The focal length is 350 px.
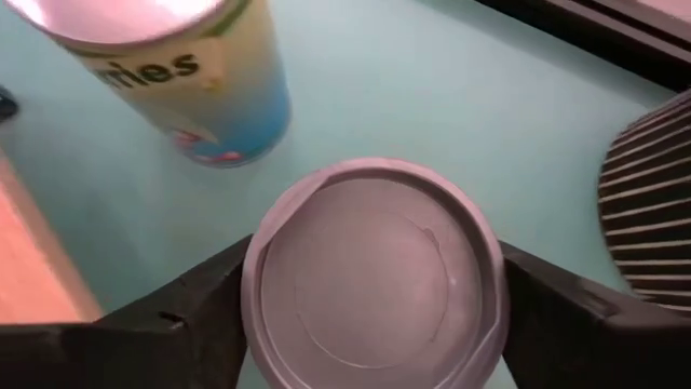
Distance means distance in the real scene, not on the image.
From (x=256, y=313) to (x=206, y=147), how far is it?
94 mm

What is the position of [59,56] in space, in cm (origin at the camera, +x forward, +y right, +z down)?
(19.4, -16.0, -7.6)

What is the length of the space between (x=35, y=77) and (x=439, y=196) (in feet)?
0.748

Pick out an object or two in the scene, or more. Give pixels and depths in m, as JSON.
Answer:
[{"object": "can", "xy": [371, 275], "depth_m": 0.089}]

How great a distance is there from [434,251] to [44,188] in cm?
19.5

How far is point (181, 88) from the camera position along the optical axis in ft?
0.354

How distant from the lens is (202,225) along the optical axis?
0.569 feet

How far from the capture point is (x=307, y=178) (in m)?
0.089

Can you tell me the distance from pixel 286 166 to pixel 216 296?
0.117m

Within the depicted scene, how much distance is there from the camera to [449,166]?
18.7 centimetres

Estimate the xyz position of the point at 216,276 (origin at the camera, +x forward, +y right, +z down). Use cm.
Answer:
(7.5, -2.7, 1.8)

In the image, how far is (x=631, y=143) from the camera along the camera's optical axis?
175 mm

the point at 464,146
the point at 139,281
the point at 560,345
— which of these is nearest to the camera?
the point at 560,345

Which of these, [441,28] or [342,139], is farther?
[441,28]

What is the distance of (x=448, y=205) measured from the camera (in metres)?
0.091

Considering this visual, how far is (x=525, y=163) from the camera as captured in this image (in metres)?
0.189

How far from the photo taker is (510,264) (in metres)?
0.085
